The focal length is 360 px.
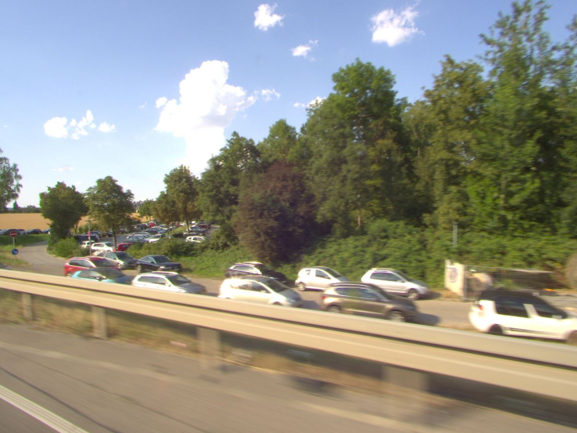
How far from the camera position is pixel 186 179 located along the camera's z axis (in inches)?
2553

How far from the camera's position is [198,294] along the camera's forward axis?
19.7 m

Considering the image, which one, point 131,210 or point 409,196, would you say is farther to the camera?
point 131,210

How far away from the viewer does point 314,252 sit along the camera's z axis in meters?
28.3

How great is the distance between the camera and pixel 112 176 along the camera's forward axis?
4013 centimetres

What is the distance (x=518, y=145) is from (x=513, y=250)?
26.5ft

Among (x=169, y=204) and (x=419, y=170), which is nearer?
(x=419, y=170)

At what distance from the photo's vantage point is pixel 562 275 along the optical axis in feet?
81.0

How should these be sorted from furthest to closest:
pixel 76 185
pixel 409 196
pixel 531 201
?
pixel 76 185
pixel 409 196
pixel 531 201

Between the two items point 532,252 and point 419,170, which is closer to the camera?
point 532,252

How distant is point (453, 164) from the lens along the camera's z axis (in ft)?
103

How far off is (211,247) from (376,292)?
27514 millimetres

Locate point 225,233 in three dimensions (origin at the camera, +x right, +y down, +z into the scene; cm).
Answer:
(-665, 179, 3847)

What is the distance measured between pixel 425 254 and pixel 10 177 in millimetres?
52119

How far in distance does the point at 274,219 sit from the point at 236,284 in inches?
338

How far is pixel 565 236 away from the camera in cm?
2672

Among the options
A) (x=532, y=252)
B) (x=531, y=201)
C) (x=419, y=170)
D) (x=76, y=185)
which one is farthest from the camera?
(x=76, y=185)

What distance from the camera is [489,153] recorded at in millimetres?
27195

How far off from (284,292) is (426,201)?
80.8ft

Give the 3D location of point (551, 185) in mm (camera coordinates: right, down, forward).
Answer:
(22024, -2507, 30429)

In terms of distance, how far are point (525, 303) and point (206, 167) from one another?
105 feet

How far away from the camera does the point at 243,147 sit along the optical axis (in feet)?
155

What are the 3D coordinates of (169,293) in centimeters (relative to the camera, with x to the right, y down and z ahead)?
(-652, 405, 1989)
